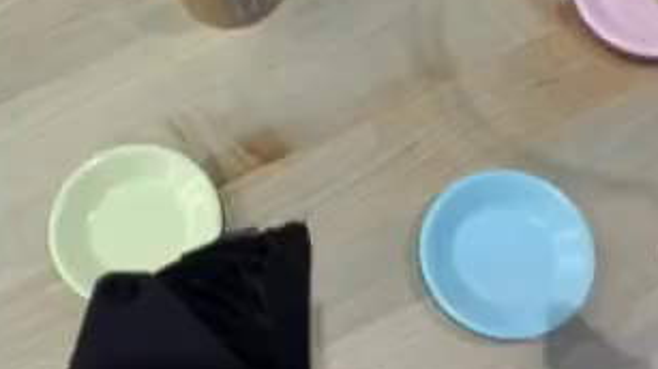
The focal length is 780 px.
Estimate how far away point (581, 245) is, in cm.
35.6
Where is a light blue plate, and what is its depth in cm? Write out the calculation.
Position in the image: (506, 245)
Endpoints: (444, 192), (569, 318)
Size in the image = sqrt((569 - 444)**2 + (318 - 192)**2) = 177 px
Actual size ~ 7.9 cm
Distance = focal length * actual size / size in the image = 780 * 7.9 / 177 = 34.8 cm
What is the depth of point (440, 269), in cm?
35.5
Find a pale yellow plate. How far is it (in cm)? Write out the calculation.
Position in the image: (136, 207)
Endpoints: (50, 251), (203, 174)
Size in the image = sqrt((203 - 50)**2 + (251 - 174)**2) = 171 px
Actual size ~ 7.8 cm
Distance = focal length * actual size / size in the image = 780 * 7.8 / 171 = 35.6 cm
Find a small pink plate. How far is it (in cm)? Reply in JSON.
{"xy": [626, 16], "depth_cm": 39.9}
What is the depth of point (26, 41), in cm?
40.2
